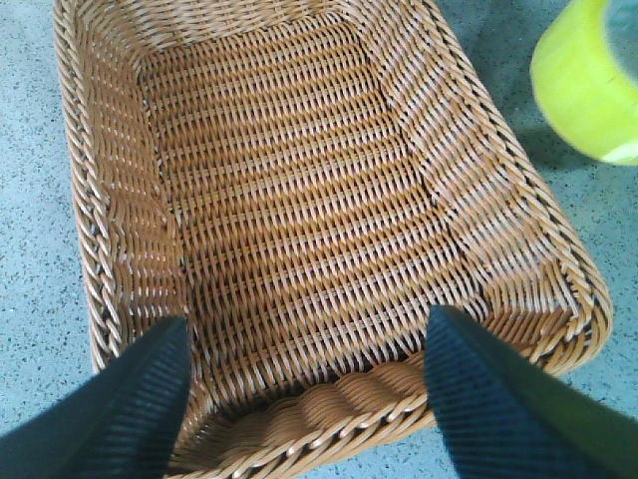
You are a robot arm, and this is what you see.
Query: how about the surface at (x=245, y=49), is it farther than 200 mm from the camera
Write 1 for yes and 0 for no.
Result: 1
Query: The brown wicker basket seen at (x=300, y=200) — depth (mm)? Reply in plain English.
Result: Depth: 321 mm.
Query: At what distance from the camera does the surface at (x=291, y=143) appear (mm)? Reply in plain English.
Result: I'd say 340 mm.
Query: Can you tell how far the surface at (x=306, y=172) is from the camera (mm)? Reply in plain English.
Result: Looks like 330 mm.
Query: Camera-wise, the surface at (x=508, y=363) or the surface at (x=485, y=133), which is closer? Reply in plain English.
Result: Should be the surface at (x=508, y=363).
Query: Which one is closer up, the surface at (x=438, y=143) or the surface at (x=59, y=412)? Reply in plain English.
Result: The nearer one is the surface at (x=59, y=412).
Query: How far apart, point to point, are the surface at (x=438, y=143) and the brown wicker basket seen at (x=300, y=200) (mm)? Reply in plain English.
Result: It's about 96 mm.
